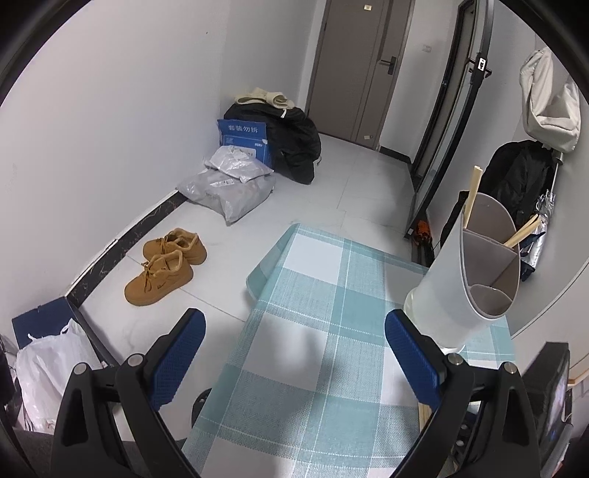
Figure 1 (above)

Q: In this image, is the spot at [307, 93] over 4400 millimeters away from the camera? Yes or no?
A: no
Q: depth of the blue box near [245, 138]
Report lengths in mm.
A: 1086 millimeters
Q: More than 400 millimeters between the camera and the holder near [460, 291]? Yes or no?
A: no
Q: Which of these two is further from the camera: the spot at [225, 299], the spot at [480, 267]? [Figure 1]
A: the spot at [225, 299]
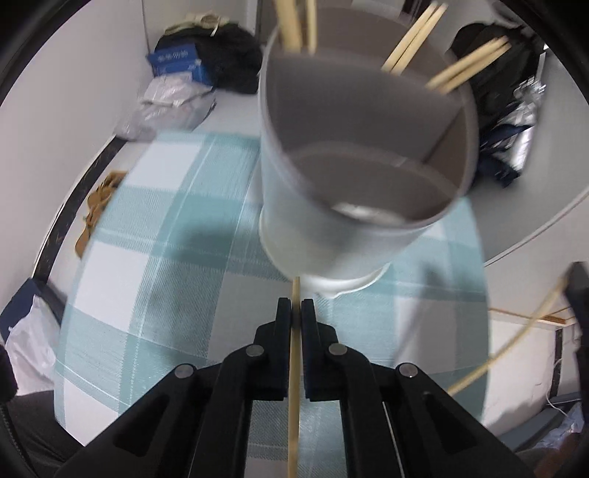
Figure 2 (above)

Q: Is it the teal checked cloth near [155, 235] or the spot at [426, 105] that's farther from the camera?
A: the teal checked cloth near [155, 235]
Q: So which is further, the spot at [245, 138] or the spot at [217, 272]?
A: the spot at [245, 138]
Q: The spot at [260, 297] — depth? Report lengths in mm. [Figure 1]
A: 257 millimeters
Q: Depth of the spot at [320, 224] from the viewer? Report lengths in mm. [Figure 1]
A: 1078 millimeters
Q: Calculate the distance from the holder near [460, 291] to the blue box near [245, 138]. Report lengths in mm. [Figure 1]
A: 1192 millimeters
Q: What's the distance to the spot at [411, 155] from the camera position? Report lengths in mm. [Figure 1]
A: 2058 millimeters
